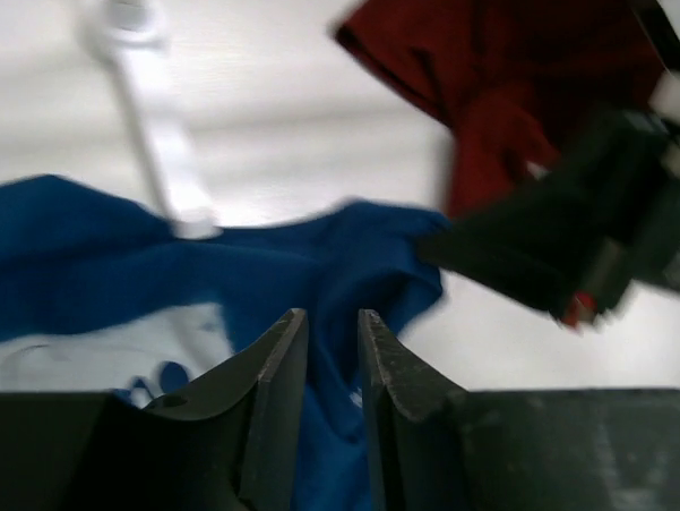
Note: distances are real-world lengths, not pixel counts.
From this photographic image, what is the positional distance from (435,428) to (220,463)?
0.099 ft

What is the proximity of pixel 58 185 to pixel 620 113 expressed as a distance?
30.7 cm

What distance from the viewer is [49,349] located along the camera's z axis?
0.255 meters

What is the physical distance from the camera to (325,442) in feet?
0.898

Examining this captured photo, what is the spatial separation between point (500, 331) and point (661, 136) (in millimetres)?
272

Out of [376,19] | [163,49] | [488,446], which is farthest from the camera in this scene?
[376,19]

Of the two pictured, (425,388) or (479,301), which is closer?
(425,388)

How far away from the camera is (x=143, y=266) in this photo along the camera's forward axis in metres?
0.284

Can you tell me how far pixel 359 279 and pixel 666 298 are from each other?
487 millimetres

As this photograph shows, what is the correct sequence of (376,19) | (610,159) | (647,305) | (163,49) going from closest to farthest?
(610,159), (163,49), (376,19), (647,305)

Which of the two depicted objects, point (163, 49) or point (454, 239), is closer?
point (454, 239)

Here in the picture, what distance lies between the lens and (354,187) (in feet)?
1.336

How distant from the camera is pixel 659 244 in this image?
186mm

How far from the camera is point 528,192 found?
0.729 ft

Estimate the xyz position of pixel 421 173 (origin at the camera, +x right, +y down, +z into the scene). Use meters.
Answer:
(0.081, -0.081, 0.443)

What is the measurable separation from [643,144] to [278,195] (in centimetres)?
26.4

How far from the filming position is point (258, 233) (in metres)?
0.343

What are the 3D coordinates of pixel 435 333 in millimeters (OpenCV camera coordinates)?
(85, 70, 392)

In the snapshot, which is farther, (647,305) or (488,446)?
(647,305)

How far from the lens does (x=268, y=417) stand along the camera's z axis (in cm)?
7.5

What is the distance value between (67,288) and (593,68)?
0.475m

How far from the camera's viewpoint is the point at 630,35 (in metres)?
0.426

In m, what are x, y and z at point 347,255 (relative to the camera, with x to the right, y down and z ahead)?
(0.005, 0.000, 0.275)
